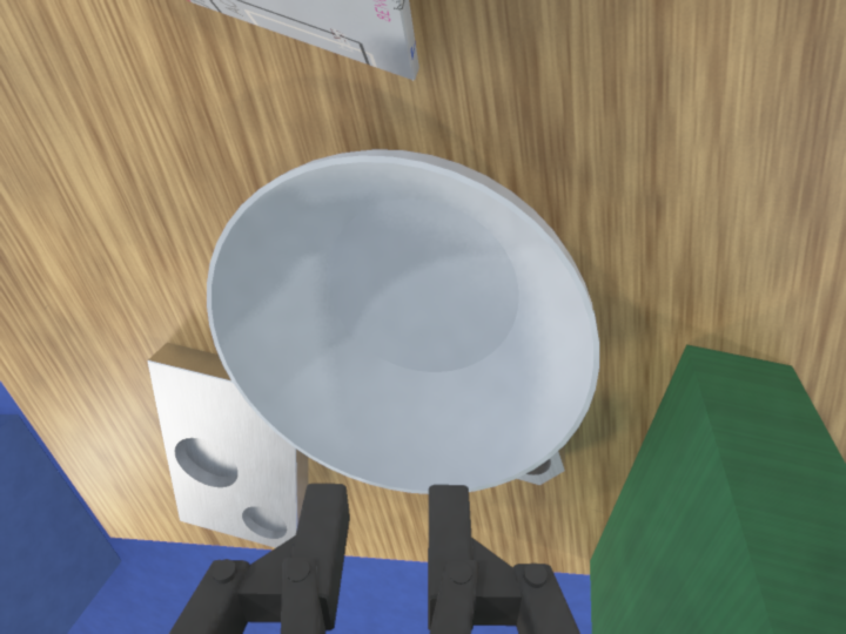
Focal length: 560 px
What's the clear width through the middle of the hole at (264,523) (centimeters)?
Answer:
Around 2.7cm.
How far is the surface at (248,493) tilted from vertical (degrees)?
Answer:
Around 90 deg.
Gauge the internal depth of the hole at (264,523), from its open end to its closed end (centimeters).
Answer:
Around 0.5cm.
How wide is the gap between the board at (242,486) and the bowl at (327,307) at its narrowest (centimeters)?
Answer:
Around 1.8cm.
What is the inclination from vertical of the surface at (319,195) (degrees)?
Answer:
Around 40 deg.
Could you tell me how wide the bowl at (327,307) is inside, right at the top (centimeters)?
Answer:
Around 13.1cm.
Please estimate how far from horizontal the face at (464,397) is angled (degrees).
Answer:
Around 45 deg.
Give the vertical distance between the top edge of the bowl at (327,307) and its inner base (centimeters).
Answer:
Around 4.3cm.
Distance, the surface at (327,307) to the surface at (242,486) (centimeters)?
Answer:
Around 12.5cm.
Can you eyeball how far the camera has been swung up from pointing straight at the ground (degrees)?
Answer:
Around 34 deg.
